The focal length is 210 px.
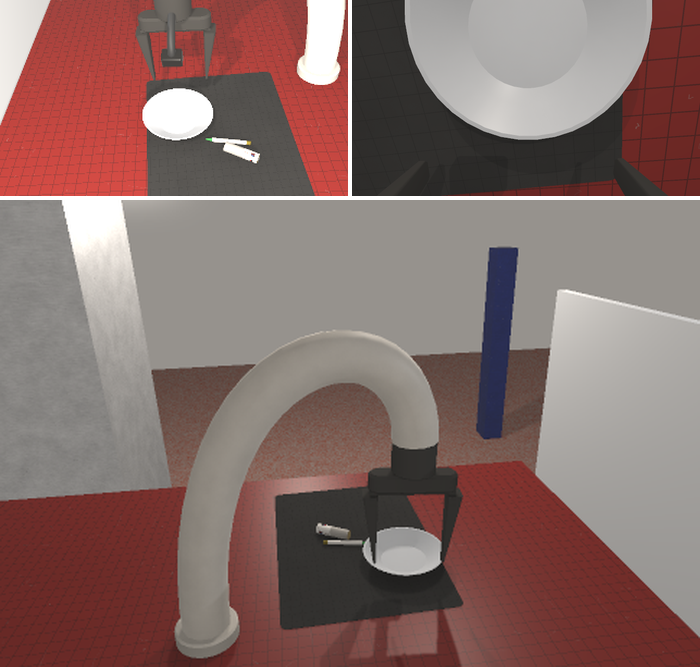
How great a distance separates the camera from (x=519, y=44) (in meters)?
0.145

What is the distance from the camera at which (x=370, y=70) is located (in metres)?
0.157

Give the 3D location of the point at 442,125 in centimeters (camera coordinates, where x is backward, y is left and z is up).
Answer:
(-16.9, 6.6, -2.1)

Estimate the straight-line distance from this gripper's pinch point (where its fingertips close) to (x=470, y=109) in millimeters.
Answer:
52

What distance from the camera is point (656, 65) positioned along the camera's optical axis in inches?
5.98

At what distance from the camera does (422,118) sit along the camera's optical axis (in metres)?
0.168

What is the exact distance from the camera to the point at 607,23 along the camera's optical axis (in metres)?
0.134

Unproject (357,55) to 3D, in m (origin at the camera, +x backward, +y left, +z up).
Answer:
(-0.154, 0.121, 0.030)

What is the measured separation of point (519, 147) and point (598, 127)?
0.065 m

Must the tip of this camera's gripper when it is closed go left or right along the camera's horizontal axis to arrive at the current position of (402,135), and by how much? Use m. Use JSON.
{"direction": "left", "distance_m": 0.098}

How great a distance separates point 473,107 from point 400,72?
0.208 ft

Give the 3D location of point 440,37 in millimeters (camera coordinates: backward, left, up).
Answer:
(-135, 54, 38)

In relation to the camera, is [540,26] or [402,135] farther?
[402,135]

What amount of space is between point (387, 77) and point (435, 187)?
101mm

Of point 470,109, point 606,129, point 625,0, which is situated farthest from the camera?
point 606,129

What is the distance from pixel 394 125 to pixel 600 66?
162 millimetres

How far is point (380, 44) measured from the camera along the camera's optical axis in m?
0.151

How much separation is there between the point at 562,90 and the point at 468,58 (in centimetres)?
6.9

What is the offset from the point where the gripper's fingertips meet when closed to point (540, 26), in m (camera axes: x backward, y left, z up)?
(-0.021, -0.012, 0.086)

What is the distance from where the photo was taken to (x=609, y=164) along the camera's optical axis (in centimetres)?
17.7

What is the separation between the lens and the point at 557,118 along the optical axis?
0.146 m

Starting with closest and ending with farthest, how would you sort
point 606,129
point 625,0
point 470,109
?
point 625,0
point 470,109
point 606,129

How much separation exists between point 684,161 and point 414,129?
0.729 feet

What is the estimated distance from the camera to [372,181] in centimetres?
18.8

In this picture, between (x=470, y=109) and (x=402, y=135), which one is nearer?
(x=470, y=109)
